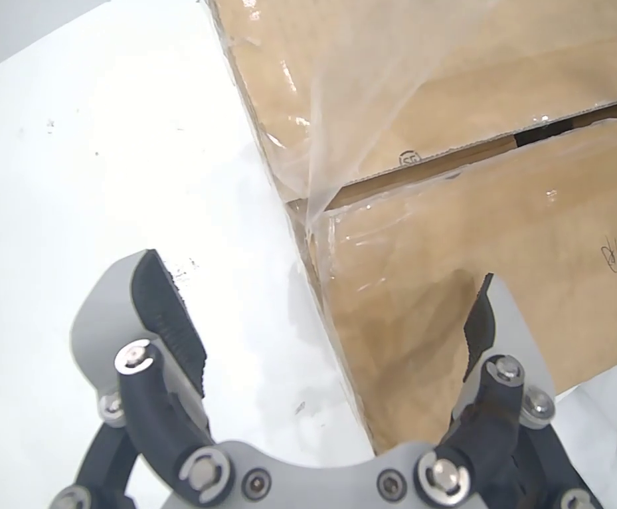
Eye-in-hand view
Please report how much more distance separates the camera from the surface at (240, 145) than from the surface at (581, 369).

Approximately 173 mm

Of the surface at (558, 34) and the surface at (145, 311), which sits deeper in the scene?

The surface at (558, 34)

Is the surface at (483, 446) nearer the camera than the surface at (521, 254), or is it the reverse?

The surface at (483, 446)

